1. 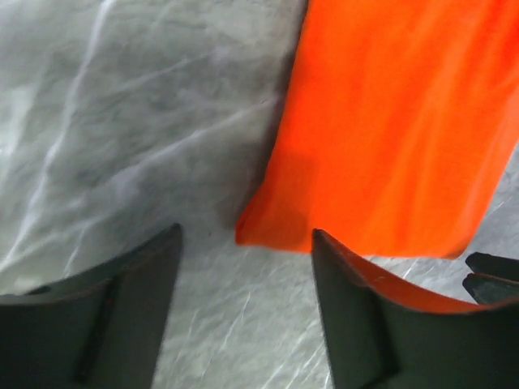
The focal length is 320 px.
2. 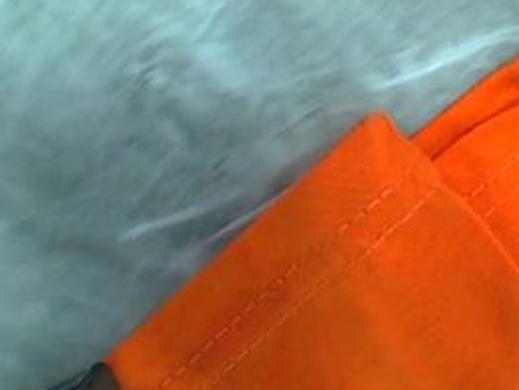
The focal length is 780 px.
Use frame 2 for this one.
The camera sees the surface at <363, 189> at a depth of 0.151 m.
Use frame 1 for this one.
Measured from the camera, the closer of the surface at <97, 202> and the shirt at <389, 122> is the surface at <97, 202>.
